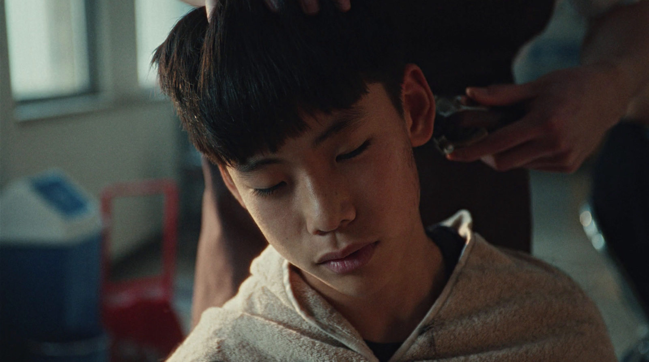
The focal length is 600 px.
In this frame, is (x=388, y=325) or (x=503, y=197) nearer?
(x=388, y=325)

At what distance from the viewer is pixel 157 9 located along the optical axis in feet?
17.1

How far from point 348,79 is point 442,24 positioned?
17.7 inches

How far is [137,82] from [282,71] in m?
3.96

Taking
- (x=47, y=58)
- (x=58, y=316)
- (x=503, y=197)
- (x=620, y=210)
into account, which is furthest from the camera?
(x=47, y=58)

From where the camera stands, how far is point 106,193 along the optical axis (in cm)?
314

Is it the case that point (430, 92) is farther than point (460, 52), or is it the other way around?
point (460, 52)

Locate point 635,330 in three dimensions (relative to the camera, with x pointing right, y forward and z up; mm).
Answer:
(1570, 3033, -759)

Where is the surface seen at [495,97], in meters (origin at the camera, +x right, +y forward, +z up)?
(0.30, 1.05, 0.15)

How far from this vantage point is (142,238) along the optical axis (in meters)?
4.46

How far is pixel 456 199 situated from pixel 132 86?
362cm

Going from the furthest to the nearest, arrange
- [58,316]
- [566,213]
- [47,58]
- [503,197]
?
[566,213] → [47,58] → [58,316] → [503,197]

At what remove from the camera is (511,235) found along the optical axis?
1354mm

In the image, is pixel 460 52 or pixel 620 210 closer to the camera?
pixel 460 52

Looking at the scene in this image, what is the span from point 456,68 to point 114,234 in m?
3.31

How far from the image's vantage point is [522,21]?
4.17ft

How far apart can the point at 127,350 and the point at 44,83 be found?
1885 mm

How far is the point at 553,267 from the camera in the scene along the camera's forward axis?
46.0 inches

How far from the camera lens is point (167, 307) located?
8.63 ft

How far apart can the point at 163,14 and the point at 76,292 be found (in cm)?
340

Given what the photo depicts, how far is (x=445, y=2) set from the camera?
121 cm

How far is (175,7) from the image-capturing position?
5.41 m

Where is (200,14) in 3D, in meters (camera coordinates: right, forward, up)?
(-0.19, 0.90, 0.25)
